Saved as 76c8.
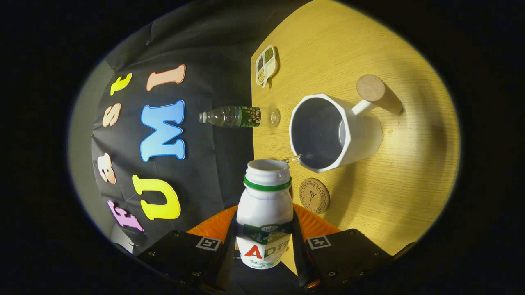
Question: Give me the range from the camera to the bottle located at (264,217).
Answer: I'd say 9.5 cm.

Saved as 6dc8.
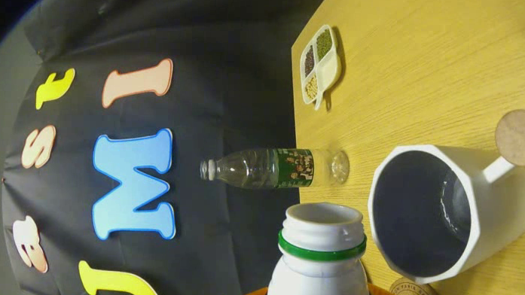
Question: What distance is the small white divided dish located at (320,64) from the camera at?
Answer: Close to 49.2 cm.

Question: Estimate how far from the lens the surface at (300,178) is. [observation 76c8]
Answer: Roughly 31.2 cm.

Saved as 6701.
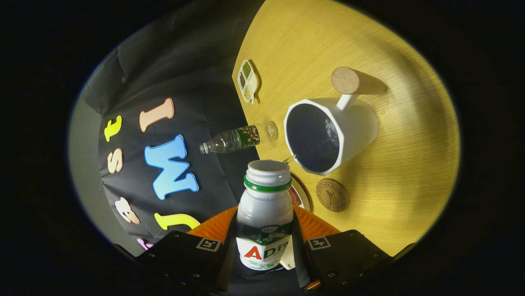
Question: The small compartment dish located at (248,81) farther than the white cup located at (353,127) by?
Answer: The small compartment dish located at (248,81) is farther by 34.1 cm.

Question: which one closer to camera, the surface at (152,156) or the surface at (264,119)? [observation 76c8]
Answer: The surface at (264,119) is closer to the camera.

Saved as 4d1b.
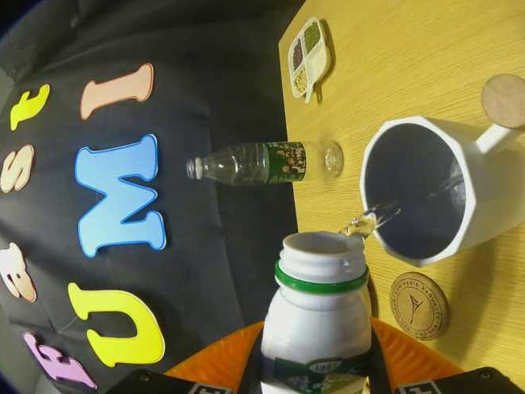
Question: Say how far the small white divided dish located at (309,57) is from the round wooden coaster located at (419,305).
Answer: Roughly 50.7 cm in a straight line.

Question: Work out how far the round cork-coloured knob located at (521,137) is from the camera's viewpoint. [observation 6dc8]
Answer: Around 5.2 cm.

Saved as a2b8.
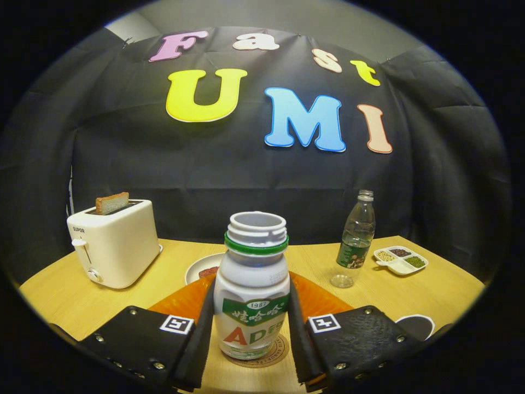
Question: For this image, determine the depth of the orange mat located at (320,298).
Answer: It's about 9.4 cm away.

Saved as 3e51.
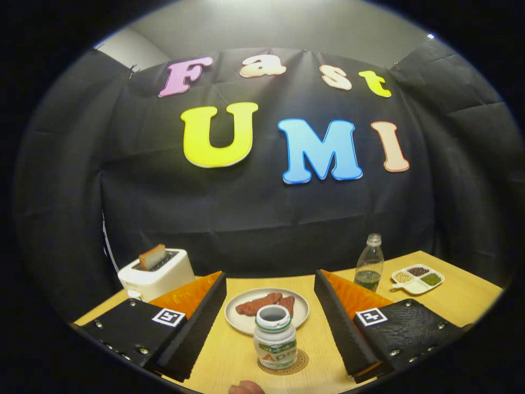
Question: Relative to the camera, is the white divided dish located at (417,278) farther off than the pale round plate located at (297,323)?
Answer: yes

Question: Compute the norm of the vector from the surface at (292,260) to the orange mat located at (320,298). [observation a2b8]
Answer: Looks like 33.7 cm.

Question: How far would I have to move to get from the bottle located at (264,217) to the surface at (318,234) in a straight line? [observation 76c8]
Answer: I'd say 4.5 cm.

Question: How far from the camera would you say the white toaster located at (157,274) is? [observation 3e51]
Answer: Approximately 27.4 cm.

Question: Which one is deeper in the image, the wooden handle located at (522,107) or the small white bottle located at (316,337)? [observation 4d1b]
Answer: Looks like the small white bottle.

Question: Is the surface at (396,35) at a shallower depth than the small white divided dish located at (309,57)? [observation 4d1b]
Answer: yes

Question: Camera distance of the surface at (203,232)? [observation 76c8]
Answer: Its depth is about 7.9 cm.

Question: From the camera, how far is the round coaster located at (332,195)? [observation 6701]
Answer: The depth is 24.8 cm.

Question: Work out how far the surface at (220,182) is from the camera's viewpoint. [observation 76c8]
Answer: Roughly 60.5 cm from the viewpoint.

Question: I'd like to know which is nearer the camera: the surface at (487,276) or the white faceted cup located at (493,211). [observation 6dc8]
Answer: The white faceted cup located at (493,211) is nearer the lens.

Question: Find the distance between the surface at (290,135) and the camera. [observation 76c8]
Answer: About 15.3 cm.

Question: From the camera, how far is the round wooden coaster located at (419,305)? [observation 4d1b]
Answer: I'd say 21.7 cm.

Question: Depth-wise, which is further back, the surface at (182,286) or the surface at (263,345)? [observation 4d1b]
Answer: That's the surface at (182,286).

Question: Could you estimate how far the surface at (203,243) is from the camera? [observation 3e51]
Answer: 58.9 cm or so.

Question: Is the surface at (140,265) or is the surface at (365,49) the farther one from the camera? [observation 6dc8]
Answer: The surface at (140,265) is farther.

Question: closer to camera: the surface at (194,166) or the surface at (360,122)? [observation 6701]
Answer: The surface at (360,122) is closer to the camera.

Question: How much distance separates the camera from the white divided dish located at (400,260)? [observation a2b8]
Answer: 36.6 cm or so.

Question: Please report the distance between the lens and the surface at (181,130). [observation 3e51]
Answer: It's 59.6 cm away.

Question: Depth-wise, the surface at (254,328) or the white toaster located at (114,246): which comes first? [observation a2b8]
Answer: That's the surface at (254,328).

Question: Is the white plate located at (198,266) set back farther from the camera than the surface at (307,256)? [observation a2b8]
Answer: no

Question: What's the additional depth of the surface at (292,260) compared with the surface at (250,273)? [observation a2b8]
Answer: Something like 31.7 cm.

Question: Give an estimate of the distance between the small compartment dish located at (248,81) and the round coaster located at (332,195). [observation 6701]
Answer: That's roughly 50.5 cm.

